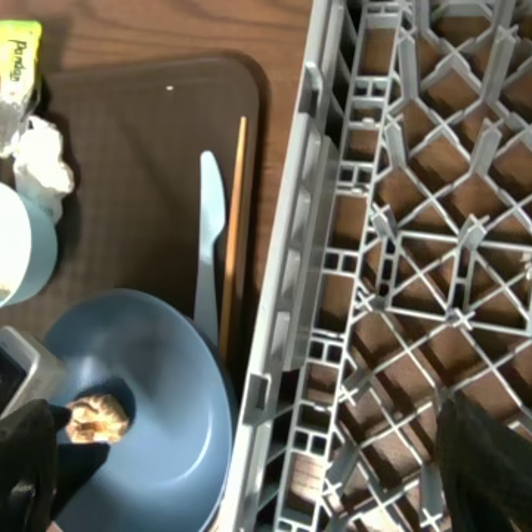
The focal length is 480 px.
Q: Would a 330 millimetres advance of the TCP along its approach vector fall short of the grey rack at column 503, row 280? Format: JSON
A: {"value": false}
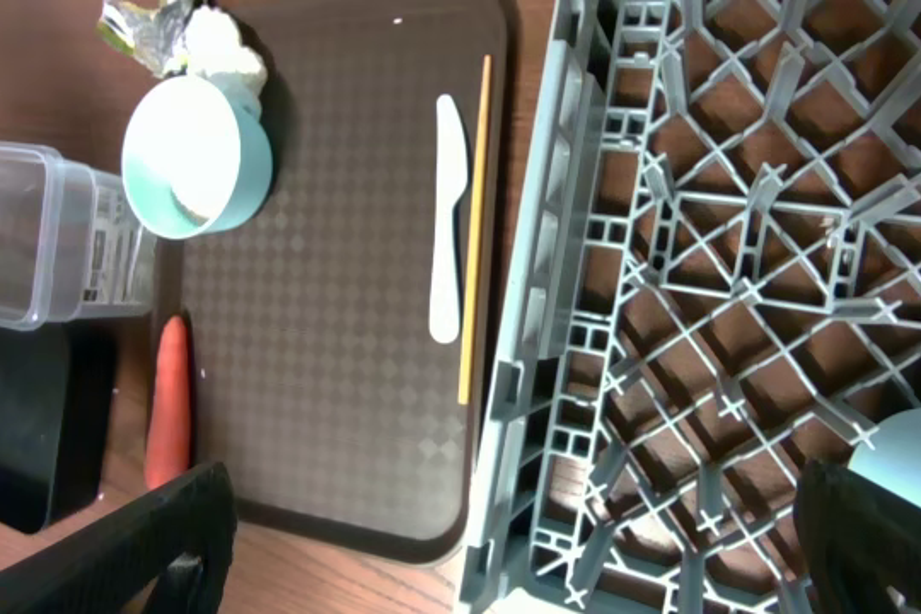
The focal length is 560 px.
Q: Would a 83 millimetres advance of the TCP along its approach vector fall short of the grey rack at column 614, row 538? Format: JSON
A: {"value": true}
